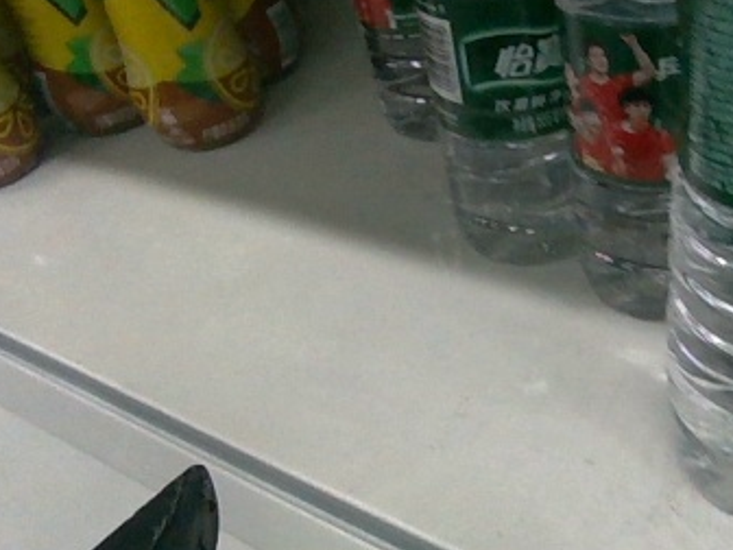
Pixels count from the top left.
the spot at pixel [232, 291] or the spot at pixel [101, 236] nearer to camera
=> spot at pixel [232, 291]
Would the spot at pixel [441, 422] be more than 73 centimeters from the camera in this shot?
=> Nope
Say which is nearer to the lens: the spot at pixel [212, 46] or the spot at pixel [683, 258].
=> spot at pixel [683, 258]
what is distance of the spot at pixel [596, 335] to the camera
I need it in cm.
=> 31.1
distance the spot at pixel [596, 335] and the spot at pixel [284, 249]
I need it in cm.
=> 15.2
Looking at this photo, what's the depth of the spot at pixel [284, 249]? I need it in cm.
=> 39.9
